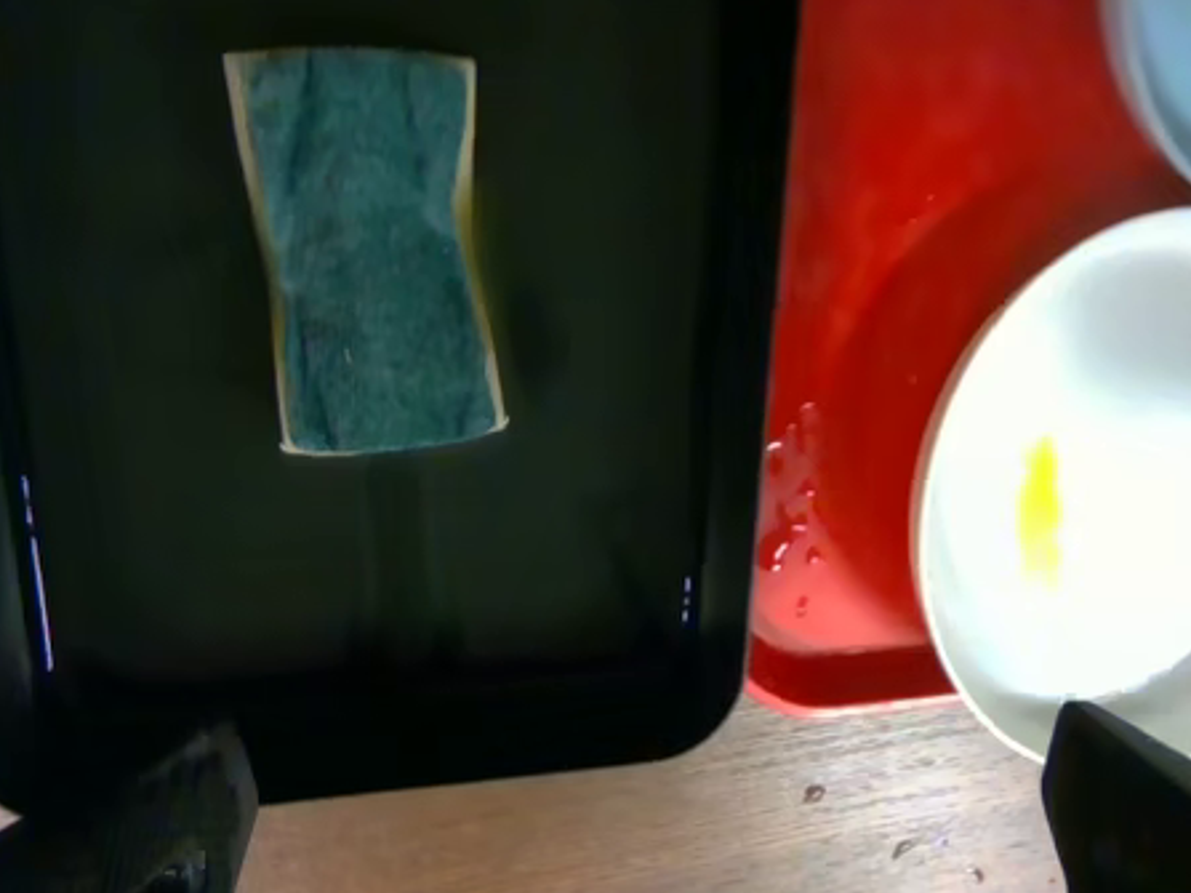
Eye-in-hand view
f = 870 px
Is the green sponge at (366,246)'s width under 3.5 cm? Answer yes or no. No.
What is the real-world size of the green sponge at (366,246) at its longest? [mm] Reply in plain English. The maximum extent of the green sponge at (366,246) is roughly 92 mm.
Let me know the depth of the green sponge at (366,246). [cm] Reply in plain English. The z-distance from the camera to the green sponge at (366,246) is 20.0 cm.
